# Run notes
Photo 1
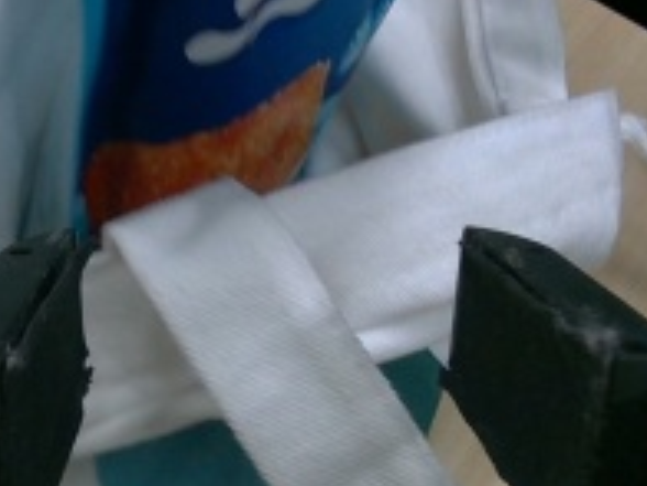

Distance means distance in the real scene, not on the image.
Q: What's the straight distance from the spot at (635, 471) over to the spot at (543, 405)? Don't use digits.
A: one centimetre
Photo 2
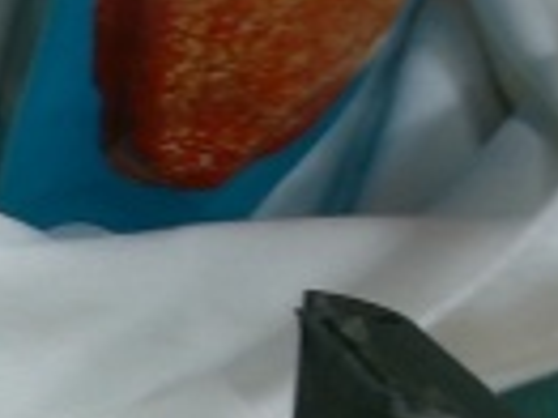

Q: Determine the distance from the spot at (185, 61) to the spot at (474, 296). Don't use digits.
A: six centimetres
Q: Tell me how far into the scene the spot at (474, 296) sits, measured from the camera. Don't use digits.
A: fifteen centimetres
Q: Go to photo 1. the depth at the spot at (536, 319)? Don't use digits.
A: nine centimetres
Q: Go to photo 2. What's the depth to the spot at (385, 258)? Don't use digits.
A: sixteen centimetres
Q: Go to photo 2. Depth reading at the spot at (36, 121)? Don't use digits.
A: sixteen centimetres
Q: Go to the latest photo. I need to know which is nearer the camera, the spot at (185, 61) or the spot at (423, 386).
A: the spot at (423, 386)
